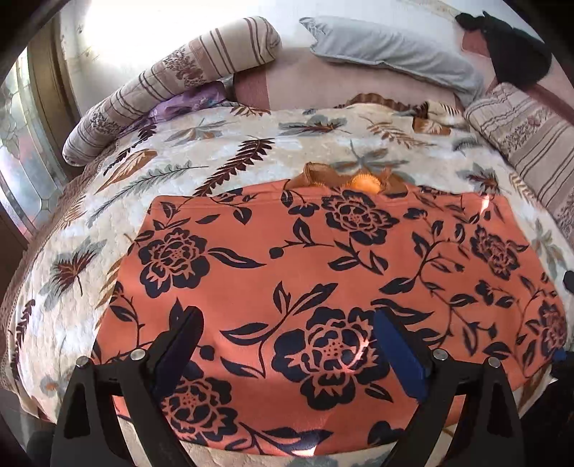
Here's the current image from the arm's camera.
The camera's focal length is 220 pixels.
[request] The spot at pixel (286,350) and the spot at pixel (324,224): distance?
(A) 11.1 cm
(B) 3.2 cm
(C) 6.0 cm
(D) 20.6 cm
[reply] A
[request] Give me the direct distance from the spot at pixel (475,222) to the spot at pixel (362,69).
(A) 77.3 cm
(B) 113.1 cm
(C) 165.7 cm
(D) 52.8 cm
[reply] D
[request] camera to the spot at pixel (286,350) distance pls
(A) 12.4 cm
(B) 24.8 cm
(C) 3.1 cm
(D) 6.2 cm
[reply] A
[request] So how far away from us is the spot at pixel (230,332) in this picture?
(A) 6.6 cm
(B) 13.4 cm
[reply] B
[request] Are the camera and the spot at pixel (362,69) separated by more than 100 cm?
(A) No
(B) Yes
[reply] A
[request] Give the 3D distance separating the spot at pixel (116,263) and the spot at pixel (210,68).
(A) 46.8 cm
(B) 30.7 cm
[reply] A
